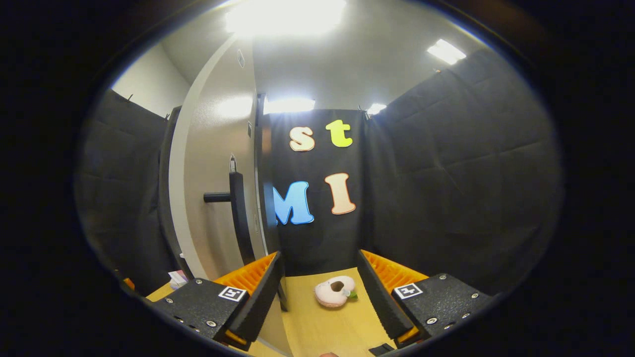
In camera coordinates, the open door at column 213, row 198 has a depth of 116 millimetres.
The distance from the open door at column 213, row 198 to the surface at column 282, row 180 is 825 millimetres.
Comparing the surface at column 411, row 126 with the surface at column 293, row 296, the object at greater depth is the surface at column 411, row 126.
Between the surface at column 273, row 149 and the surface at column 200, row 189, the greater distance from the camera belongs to the surface at column 273, row 149.
